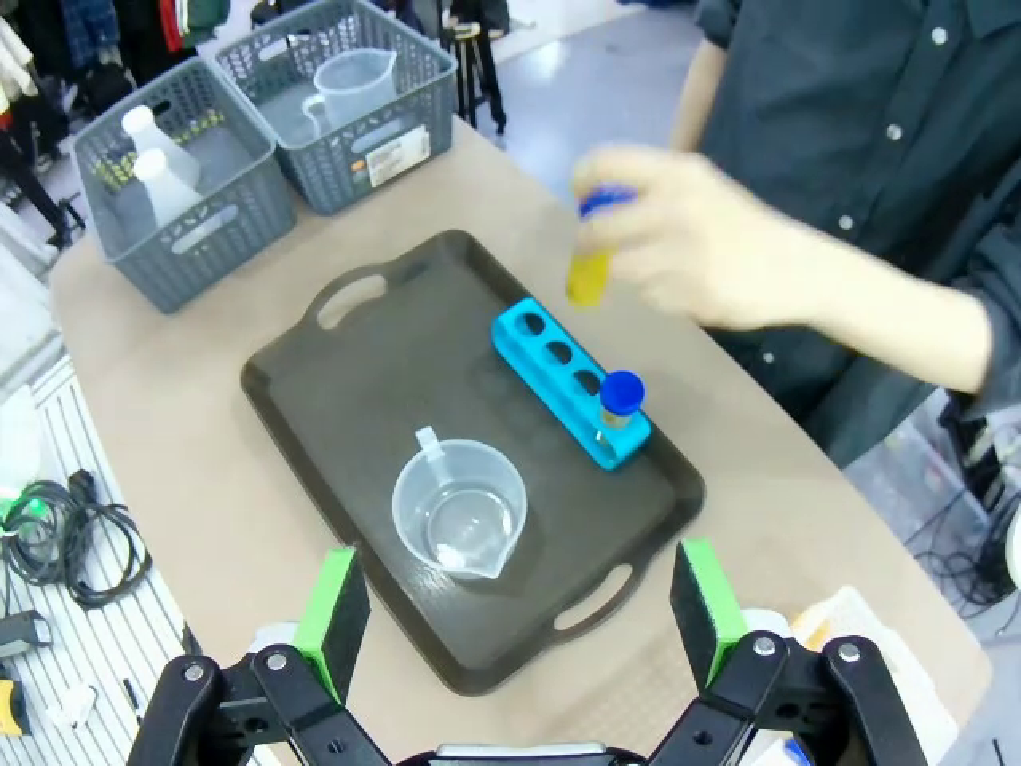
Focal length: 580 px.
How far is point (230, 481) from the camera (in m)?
0.53
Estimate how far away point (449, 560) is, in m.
0.49
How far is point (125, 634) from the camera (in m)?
0.57
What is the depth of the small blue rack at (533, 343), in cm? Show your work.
True size ~ 17.1 cm
Opposite edges: (503, 313), (633, 452)
Size in the image = sqrt((633 - 503)**2 + (452 - 313)**2) = 190 px
Distance = focal length * true size / size in the image = 580 * 17.1 / 190 = 52.2 cm
